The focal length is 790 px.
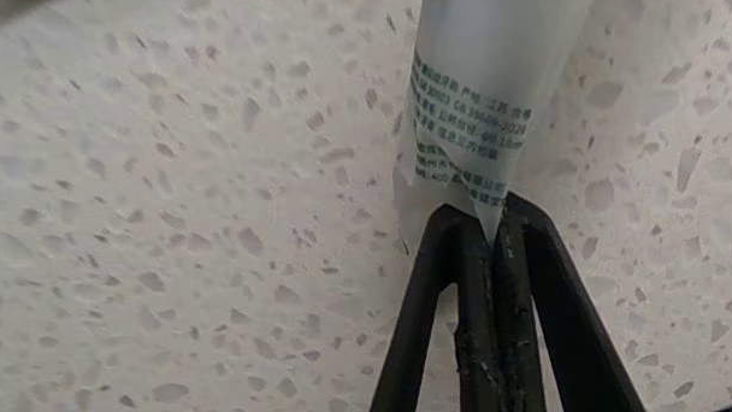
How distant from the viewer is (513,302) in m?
0.105

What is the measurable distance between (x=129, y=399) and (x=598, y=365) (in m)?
0.104

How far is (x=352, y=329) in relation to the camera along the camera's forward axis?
15.3 cm

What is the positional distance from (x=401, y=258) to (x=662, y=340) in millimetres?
53

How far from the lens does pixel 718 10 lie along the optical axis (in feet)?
0.438

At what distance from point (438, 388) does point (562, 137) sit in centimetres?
5.4

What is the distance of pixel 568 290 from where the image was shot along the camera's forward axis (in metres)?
0.107

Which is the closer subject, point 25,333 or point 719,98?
point 719,98

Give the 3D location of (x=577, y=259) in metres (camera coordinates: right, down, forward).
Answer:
(0.040, 0.010, 0.145)

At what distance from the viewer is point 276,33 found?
0.145 metres

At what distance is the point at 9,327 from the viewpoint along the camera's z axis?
0.162 m

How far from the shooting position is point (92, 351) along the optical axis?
0.528 ft

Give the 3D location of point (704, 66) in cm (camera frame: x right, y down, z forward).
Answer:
(6.0, -2.4, 13.6)

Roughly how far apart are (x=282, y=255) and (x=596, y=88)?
66 mm

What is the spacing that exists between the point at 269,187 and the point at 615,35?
69 millimetres

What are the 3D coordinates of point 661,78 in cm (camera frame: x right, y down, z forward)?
(5.2, -2.2, 13.7)

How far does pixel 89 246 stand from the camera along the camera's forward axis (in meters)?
0.157

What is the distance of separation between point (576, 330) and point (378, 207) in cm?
5.5

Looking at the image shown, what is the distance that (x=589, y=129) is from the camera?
0.460ft
